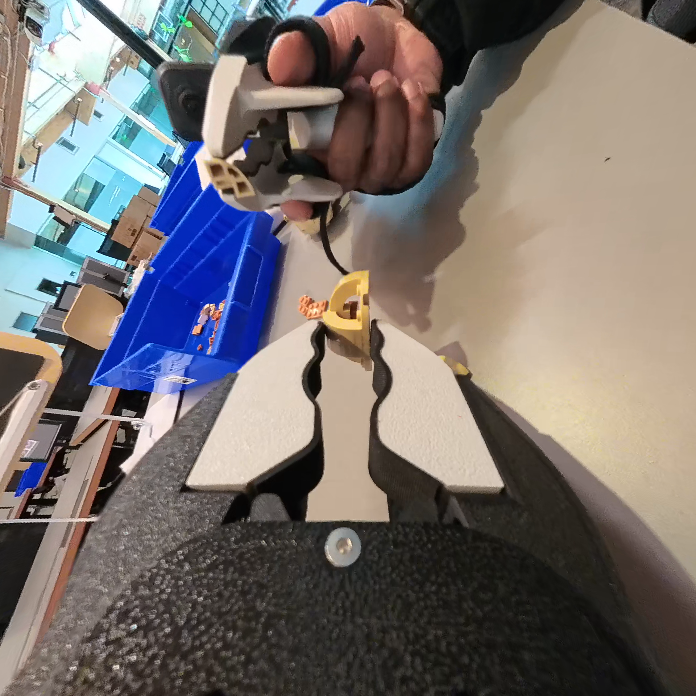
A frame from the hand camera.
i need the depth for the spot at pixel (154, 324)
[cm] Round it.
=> ~50 centimetres
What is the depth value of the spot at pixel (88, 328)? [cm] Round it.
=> ~159 centimetres
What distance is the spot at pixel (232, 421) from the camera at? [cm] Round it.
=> ~8 centimetres
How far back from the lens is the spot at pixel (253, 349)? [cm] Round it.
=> ~33 centimetres
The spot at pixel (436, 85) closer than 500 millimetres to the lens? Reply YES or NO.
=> YES
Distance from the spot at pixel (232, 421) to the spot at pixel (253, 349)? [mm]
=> ~264 millimetres
